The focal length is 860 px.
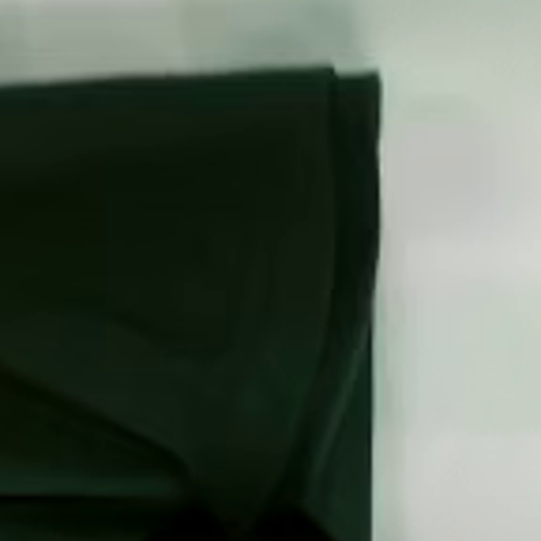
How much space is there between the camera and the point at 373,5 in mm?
191

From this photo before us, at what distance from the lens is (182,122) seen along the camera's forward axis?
8.05 inches

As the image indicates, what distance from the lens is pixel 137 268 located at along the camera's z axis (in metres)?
0.21

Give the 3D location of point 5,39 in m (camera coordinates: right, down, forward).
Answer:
(-0.064, -0.056, 0.211)

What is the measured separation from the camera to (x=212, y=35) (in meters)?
0.20

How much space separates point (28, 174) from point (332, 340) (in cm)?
8.5

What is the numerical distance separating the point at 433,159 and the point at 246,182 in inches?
1.70

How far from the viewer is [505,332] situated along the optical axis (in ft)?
0.68

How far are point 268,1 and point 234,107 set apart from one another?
0.02 meters

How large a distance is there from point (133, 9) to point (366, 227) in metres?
0.07

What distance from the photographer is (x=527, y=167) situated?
7.63 inches

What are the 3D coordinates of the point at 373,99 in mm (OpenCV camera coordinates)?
(23, -38, 196)

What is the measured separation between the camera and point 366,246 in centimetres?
20.6

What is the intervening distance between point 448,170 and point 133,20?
0.08 m

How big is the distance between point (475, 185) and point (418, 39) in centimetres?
3.4

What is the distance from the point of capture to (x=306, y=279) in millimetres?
209

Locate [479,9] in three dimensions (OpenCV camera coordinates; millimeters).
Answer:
(43, -54, 187)

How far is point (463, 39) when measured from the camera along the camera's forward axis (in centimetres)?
18.9
